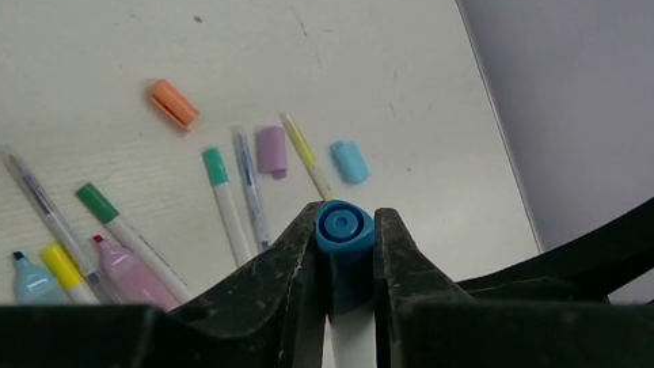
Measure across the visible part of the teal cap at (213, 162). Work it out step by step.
Actual size ~ 3.1 cm
Opposite edges: (209, 148), (221, 184)
Apparent size = sqrt((221 - 209)**2 + (184 - 148)**2) = 38 px
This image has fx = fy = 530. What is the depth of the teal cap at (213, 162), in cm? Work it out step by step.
Distance = focal length * actual size / apparent size = 530 * 3.1 / 38 = 43.2 cm
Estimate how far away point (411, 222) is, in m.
0.58
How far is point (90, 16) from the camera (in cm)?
40.3
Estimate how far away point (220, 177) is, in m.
0.44
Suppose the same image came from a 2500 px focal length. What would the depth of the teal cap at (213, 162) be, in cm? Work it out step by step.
Distance = focal length * actual size / apparent size = 2500 * 3.1 / 38 = 203.9 cm
